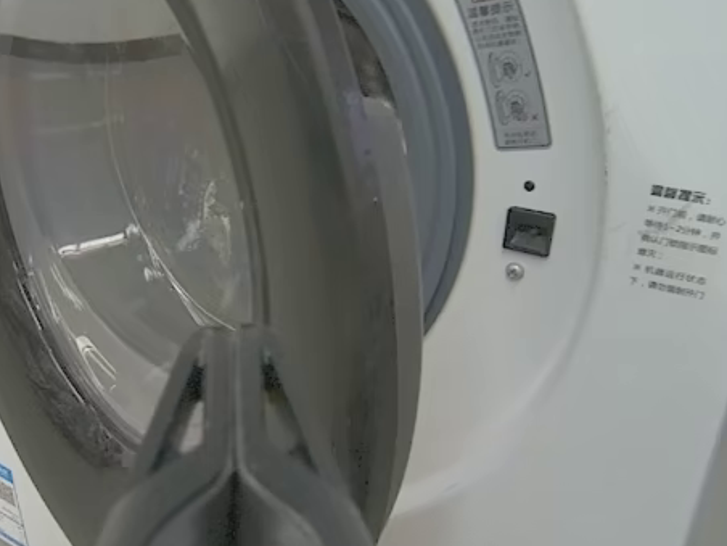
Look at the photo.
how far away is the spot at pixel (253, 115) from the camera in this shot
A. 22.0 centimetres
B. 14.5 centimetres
A.
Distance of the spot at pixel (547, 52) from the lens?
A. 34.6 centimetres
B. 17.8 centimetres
A.
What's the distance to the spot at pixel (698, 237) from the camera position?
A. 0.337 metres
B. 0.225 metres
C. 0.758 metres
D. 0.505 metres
A.
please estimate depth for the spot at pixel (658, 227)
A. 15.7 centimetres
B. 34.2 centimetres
B.
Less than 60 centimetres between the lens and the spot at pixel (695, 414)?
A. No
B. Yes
B.
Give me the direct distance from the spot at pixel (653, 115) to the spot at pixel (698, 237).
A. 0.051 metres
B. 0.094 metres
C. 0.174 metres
A.
